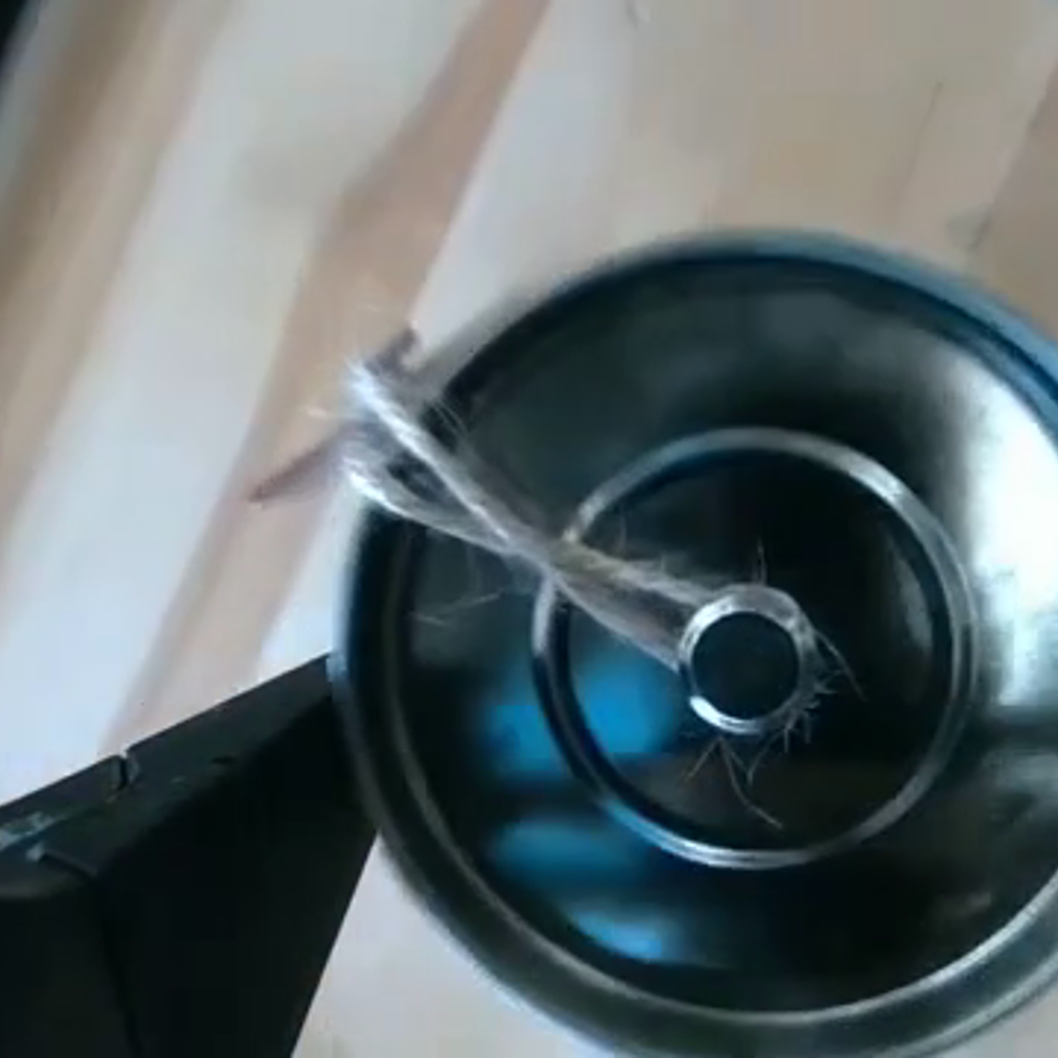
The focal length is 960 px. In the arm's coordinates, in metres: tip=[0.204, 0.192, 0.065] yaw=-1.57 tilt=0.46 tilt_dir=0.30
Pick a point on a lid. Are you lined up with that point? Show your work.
Lid: at (774, 847)
Going straight down, the gripper lands at: (755, 704)
Gap right in the picture ≈ 0.002 m
Gap up in the picture ≈ -0.013 m
Picture right, in the arm's axes = (cos(yaw), sin(yaw)) = (cos(-1.57), sin(-1.57)) = (0.001, -1.000)
Picture up, in the arm's axes = (-sin(yaw), cos(yaw)) = (1.000, 0.001)
Move = gap right * picture right + gap up * picture up = 0.002 * (0.001, -1.000) + (-0.013) * (1.000, 0.001) = (-0.013, -0.002) m
Goal = tip + move = (0.204, 0.192) + (-0.013, -0.002) = (0.191, 0.190) m
Length of the move = sqrt((-0.013)^2 + (-0.002)^2) = 0.013 m
Lined up (within 0.02 m)? 0.013 < 0.02, so yes
